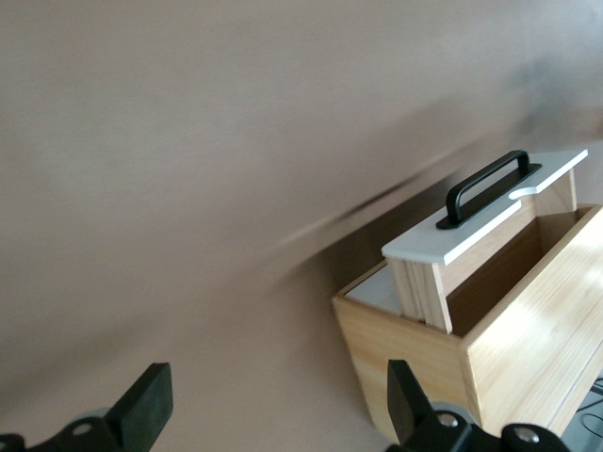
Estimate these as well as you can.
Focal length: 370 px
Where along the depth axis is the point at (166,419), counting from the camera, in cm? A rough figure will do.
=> Around 14 centimetres.
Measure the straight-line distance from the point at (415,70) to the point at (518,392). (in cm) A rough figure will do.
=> Best guess: 46 centimetres.
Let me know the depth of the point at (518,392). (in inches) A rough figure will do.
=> Roughly 16 inches from the viewpoint.
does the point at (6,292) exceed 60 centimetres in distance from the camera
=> Nope.
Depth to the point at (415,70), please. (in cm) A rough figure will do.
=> Roughly 56 centimetres from the viewpoint.
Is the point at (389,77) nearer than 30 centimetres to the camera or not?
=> Nope.
